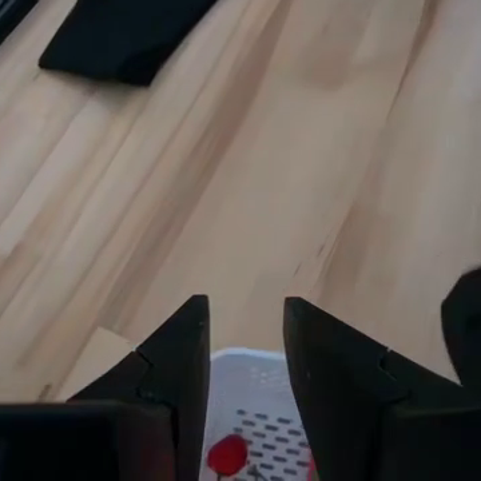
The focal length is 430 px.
Right now, the black cloth at (119, 35) is 38.4 cm from the gripper tips.
